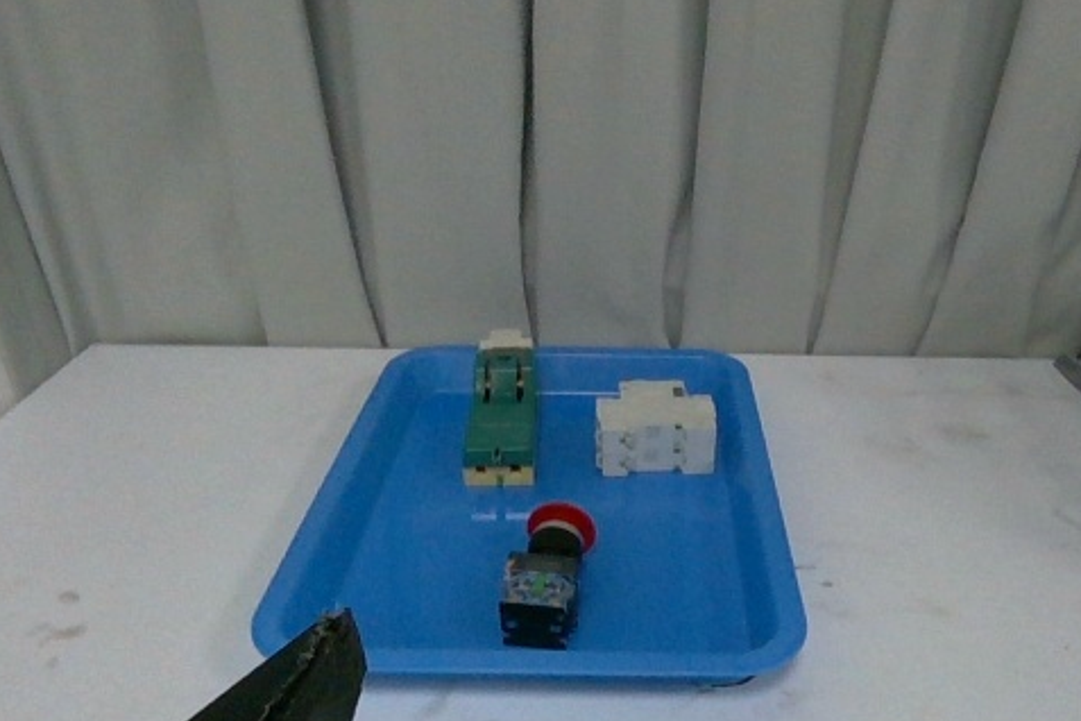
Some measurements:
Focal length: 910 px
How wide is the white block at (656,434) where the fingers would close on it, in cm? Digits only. 7.7
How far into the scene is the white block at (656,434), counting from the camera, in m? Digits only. 0.591
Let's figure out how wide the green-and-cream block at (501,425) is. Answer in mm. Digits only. 43
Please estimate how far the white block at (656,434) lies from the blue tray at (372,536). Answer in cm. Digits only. 18.8
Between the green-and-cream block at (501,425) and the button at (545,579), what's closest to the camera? button
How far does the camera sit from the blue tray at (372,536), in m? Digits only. 0.536
